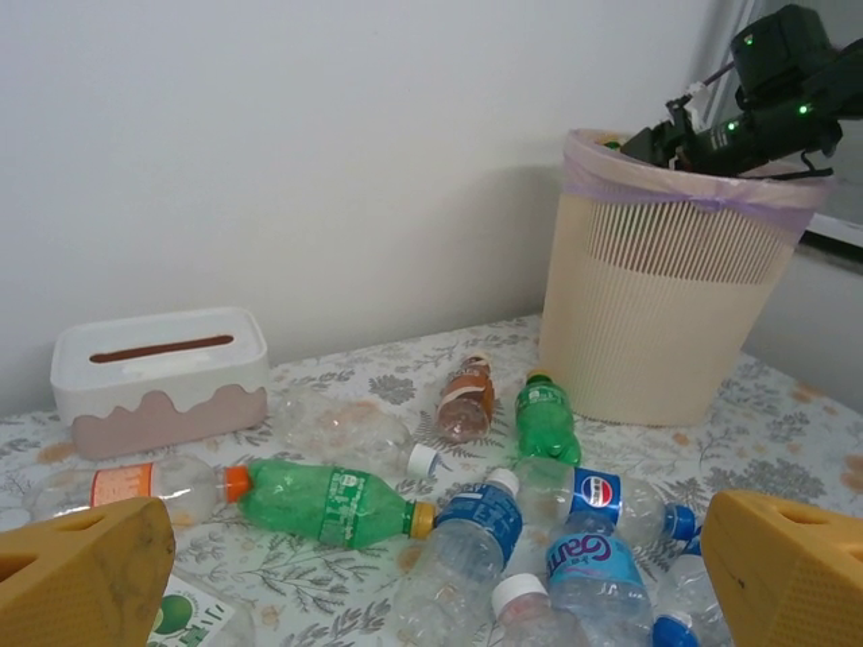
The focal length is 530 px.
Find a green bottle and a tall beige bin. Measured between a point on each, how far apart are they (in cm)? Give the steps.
Green bottle: pixel (337, 506), depth: about 42.2 cm
Tall beige bin: pixel (669, 259), depth: about 52.9 cm
Offset in the image plane: about 37.8 cm
Depth offset = 52.9 - 42.2 = 10.7 cm
Distance = sqrt(offset in the image plane^2 + depth offset^2) = sqrt(37.8^2 + 10.7^2) = 39.3 cm
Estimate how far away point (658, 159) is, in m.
0.553
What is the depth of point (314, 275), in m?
0.706
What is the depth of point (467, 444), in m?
0.581
